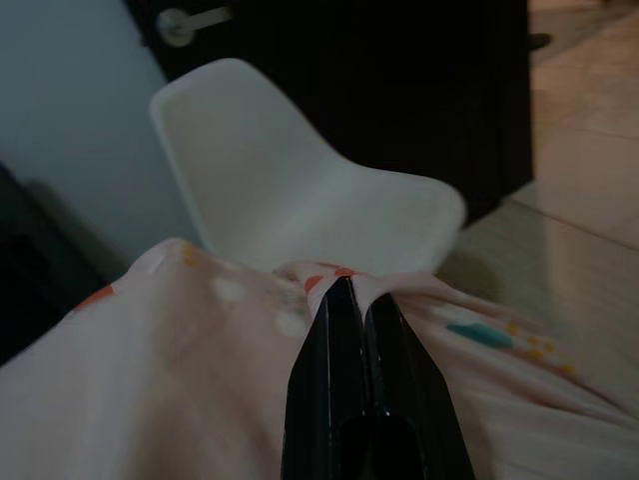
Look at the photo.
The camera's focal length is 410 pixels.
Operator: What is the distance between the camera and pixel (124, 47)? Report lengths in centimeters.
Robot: 84.0 cm.
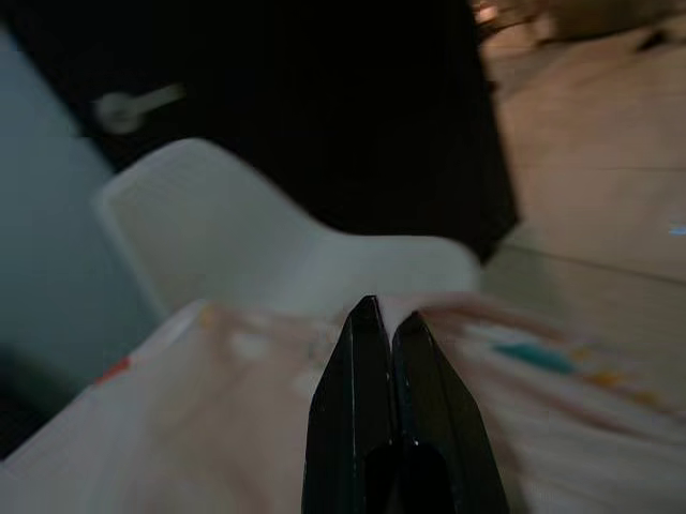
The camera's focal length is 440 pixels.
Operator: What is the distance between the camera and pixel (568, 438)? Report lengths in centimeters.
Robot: 9.4 cm.
